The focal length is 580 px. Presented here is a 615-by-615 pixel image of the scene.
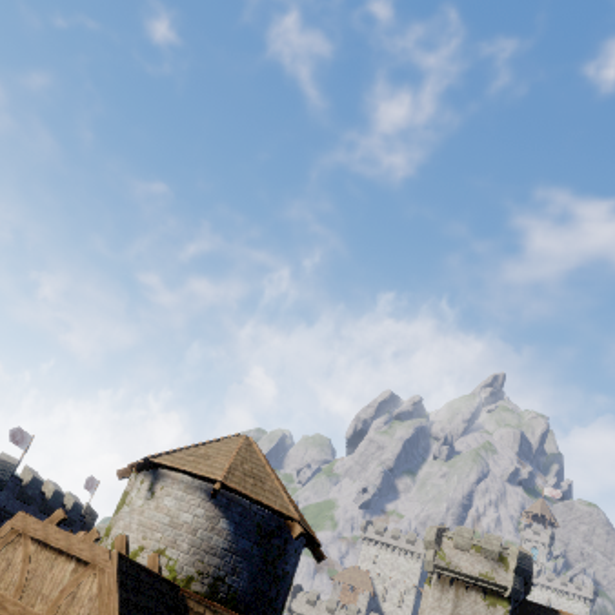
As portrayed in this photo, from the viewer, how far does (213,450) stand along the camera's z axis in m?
17.2

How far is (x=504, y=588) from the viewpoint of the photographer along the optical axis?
1944 inches

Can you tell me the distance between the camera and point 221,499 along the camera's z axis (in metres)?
15.3

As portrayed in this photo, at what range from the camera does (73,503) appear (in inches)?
1600

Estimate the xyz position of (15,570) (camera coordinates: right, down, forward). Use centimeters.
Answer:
(-647, 592, 1166)

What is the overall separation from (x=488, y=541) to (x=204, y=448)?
41.1 meters

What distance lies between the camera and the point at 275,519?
1587 centimetres

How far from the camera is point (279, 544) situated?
1578cm

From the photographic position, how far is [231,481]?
612 inches

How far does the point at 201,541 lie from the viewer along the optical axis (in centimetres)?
1472

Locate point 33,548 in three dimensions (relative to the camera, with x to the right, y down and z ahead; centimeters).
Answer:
(-614, 550, 1187)

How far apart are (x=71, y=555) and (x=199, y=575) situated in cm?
387

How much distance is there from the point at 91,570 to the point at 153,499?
14.2 ft

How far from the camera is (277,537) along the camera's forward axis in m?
15.8

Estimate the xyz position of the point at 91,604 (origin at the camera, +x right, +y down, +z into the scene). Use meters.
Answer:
(-4.36, 6.05, 10.82)

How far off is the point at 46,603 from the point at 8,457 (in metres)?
29.3

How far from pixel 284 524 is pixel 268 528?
0.58 meters
